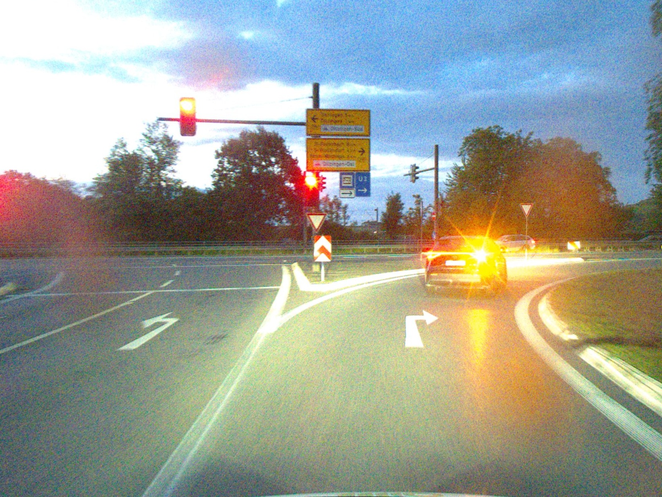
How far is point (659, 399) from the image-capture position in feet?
21.3

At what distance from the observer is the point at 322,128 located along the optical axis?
25786 millimetres

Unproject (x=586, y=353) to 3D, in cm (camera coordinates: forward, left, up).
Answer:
(918, -355, -139)

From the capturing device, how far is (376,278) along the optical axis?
23428 mm

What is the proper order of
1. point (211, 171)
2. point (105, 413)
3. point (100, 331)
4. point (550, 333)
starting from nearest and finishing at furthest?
point (105, 413), point (550, 333), point (100, 331), point (211, 171)

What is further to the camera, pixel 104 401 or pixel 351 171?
pixel 351 171

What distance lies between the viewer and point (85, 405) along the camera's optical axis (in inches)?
257

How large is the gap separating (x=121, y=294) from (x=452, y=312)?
10148mm

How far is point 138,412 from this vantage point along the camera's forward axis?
6.19 meters

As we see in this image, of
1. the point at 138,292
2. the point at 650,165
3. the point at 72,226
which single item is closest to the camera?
the point at 650,165

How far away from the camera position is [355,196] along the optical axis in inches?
1020

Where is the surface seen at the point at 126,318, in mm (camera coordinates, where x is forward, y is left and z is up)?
(13944, 4210, -1371)

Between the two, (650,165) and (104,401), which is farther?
(650,165)

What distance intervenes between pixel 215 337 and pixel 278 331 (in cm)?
109

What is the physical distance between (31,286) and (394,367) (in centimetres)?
1961

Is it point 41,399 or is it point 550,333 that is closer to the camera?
point 41,399

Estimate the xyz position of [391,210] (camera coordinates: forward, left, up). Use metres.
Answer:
(74.08, -6.74, 4.00)

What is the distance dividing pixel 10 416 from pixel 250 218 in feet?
187

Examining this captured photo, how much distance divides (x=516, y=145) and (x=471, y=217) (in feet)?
28.6

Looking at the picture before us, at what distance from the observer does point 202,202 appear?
209ft

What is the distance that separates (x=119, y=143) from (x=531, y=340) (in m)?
60.4

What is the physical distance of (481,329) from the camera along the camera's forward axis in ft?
38.9

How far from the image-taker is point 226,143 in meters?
63.3
